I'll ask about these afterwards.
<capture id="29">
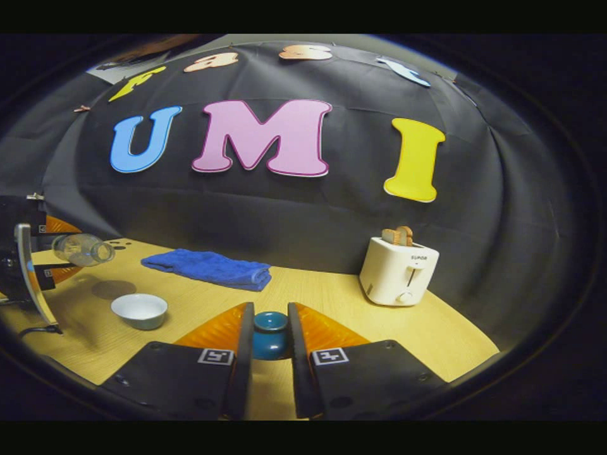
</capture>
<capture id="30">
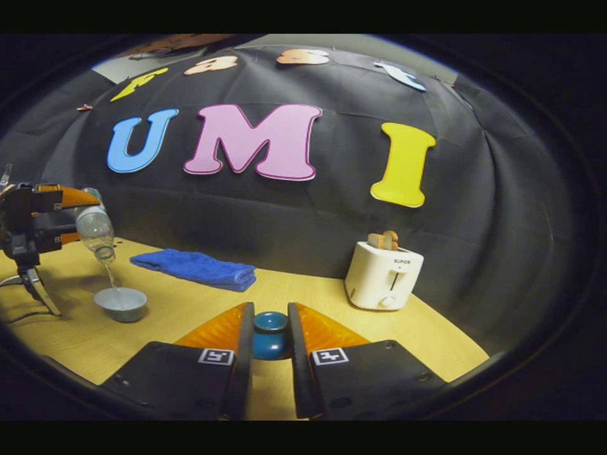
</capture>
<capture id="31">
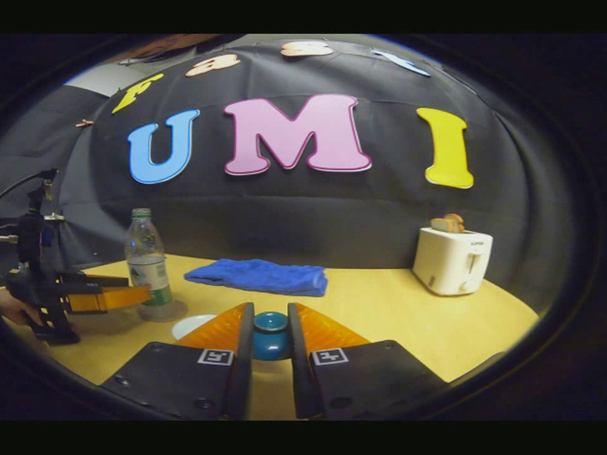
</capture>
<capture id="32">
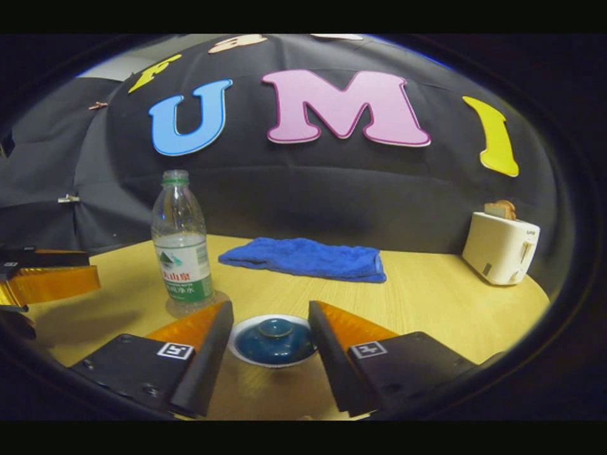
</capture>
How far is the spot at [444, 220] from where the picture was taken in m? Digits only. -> 0.436
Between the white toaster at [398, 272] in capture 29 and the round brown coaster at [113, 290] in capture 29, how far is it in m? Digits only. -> 0.589
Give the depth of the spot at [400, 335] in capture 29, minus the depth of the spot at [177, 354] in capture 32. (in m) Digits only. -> 0.220
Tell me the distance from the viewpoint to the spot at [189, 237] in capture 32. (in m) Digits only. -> 0.183
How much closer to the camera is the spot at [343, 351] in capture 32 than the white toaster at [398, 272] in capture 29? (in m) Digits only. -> 0.278
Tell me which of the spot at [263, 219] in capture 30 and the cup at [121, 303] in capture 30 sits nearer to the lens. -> cup at [121, 303] in capture 30
